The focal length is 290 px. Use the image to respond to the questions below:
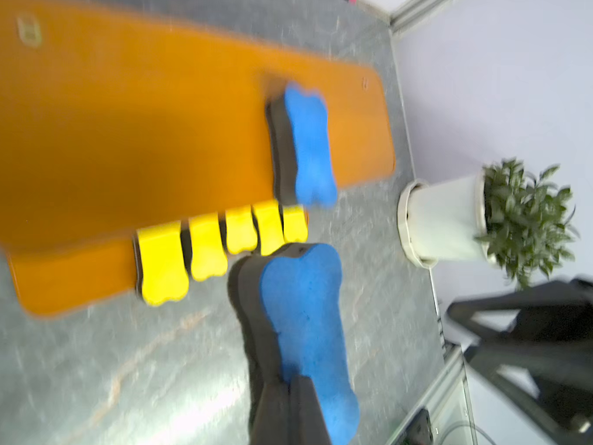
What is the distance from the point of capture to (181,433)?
10.39 inches

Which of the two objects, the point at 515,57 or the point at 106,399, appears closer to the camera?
the point at 106,399

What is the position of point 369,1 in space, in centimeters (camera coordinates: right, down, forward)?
(14.5, -41.7, 60.9)

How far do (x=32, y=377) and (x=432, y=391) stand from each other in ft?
2.132

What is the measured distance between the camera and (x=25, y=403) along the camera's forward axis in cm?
19.5

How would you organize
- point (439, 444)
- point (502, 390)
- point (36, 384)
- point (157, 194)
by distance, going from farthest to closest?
point (439, 444) → point (36, 384) → point (502, 390) → point (157, 194)

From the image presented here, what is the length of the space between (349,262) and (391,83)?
37.3cm

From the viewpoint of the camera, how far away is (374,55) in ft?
1.898

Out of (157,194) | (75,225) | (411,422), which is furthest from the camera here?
(411,422)

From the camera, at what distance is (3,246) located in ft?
0.322

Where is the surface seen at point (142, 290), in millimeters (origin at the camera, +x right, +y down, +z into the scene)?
(-124, 51, 228)

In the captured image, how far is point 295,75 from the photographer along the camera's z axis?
0.207 m

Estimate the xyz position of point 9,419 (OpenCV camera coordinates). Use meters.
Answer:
(-0.197, 0.126, 0.188)

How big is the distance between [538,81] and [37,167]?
714 mm

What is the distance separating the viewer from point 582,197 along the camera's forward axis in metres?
0.532

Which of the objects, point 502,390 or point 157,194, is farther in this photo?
point 502,390

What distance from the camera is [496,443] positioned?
70.8cm

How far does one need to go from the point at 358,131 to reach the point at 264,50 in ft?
0.333

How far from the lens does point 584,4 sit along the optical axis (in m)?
0.496

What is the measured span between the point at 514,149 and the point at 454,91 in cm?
15.9

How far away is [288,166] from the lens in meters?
0.177

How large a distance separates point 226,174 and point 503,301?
190 millimetres
